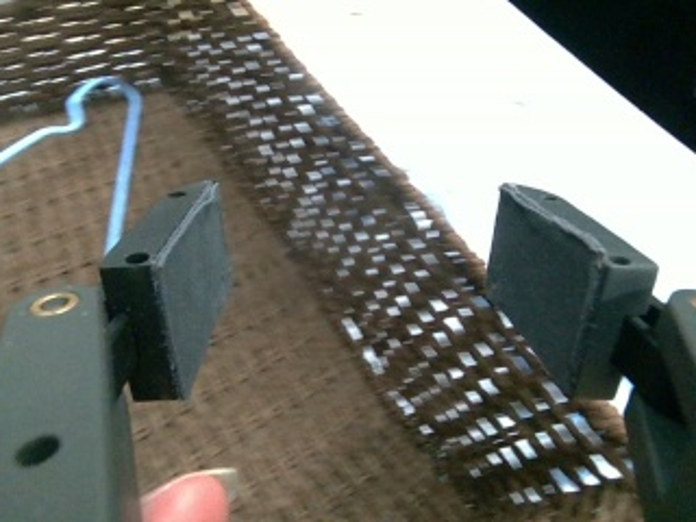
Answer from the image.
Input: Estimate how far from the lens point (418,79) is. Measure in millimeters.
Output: 485
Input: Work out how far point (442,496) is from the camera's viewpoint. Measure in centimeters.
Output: 24.7
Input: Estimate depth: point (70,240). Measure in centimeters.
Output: 26.2
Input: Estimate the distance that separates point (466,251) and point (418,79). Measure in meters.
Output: 0.346
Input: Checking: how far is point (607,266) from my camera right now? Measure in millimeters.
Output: 80
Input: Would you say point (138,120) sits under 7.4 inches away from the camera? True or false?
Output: False.
